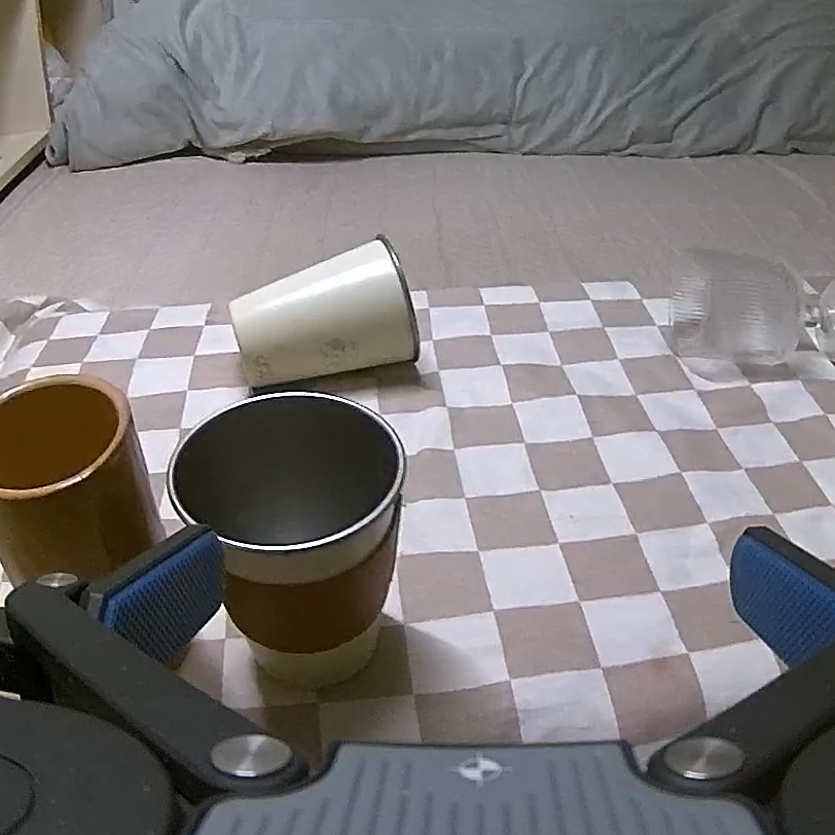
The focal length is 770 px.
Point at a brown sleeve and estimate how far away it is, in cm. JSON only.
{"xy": [315, 606], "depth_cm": 25.2}
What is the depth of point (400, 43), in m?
1.029
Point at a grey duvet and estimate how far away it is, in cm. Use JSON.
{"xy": [563, 44], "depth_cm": 107.8}
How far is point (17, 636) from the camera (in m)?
0.083
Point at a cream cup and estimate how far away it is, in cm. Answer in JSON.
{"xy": [323, 317], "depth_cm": 44.3}
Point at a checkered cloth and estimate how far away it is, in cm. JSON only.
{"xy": [563, 498], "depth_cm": 39.8}
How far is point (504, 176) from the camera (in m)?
1.026
